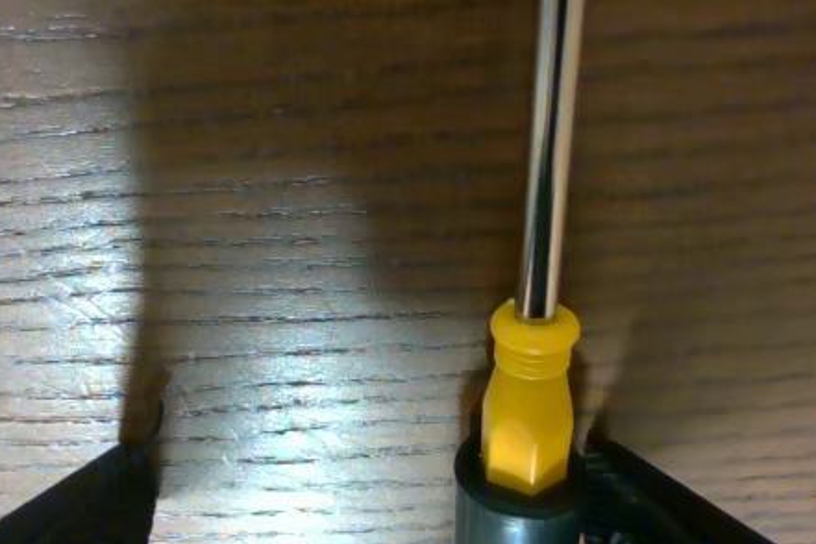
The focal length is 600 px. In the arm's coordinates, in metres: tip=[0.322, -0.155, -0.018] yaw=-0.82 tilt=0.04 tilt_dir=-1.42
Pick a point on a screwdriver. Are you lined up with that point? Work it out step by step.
Screwdriver: pixel (517, 541)
Where the gripper would land: (359, 479)
Gap right in the picture ~ 0.020 m
Gap up in the picture ~ 0.006 m (measured in the arm's xy plane; from this camera angle, the point appears below the landing spot)
Picture right, in the arm's axes = (cos(yaw), sin(yaw)) = (cos(-0.82), sin(-0.82)) = (0.682, -0.731)
Picture up, in the arm's axes = (-sin(yaw), cos(yaw)) = (0.731, 0.682)
Move = gap right * picture right + gap up * picture up = 0.020 * (0.682, -0.731) + 0.006 * (0.731, 0.682) = (0.018, -0.011) m
Target = tip + move = (0.322, -0.155) + (0.018, -0.011) = (0.340, -0.166) m
Length of the move = sqrt(0.018**2 + (-0.011)**2) = 0.021 m
Lined up (within 0.02 m)? 0.021 >= 0.02, so no
